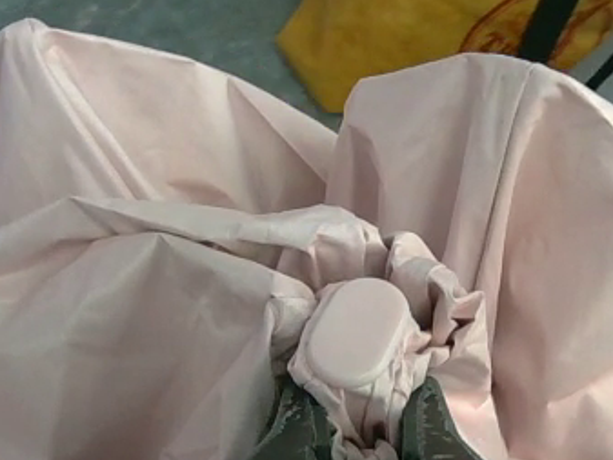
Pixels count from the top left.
Find out if point (348, 457) is farther than 30 centimetres from the camera
Answer:
nope
distance from camera to point (286, 48) in centimetres?
Answer:
around 72.2 centimetres
Does the gap between the lens and point (502, 302) exceed 40 centimetres?
Answer:
nope
which is deeper point (517, 453) or point (253, 155)
Answer:
point (253, 155)
please estimate depth for point (466, 104)
Report lengths in centimetres.
Answer:
around 18.4 centimetres
Now find how far point (253, 155) is from point (348, 457). Report lengths in centimetres.
Answer:
around 12.1 centimetres
I want to know how far point (586, 328) is from the camera. Report lengths in centimetres.
Answer:
around 16.6 centimetres
